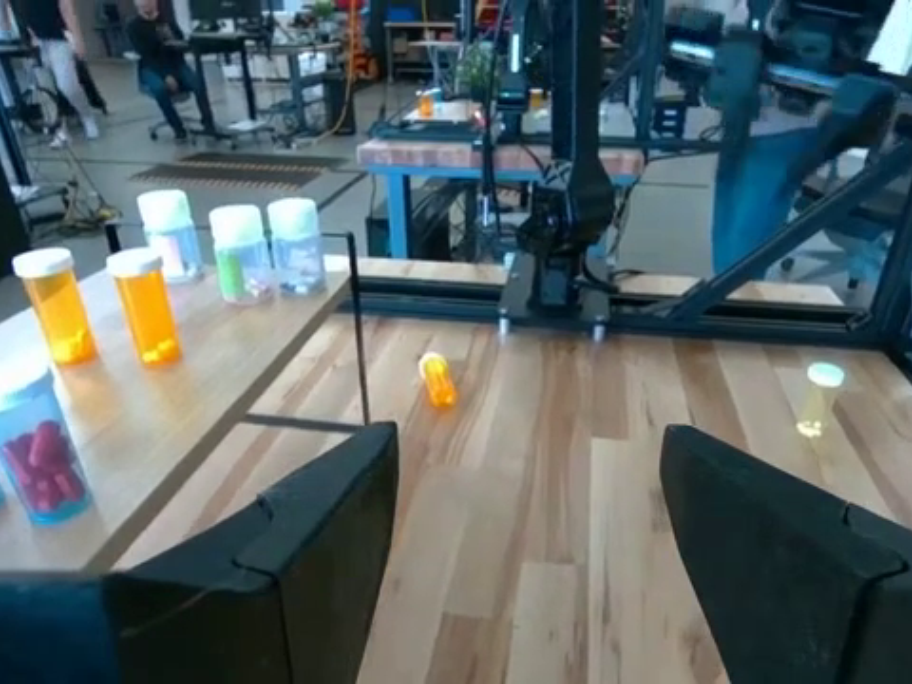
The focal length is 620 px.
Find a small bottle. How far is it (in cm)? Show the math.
Location: (133, 266)
Edges: (129, 250), (170, 361)
Span in the image = sqrt((170 - 129)^2 + (361 - 250)^2) = 118 px
Physical span ≈ 6.5 cm
Distance from the camera = focal length * physical span / span in the image = 620 * 6.5 / 118 = 34.2 cm
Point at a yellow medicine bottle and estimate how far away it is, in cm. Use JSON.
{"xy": [434, 367], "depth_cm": 59.8}
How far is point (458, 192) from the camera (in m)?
2.578
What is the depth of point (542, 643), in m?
0.362
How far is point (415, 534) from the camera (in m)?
0.438
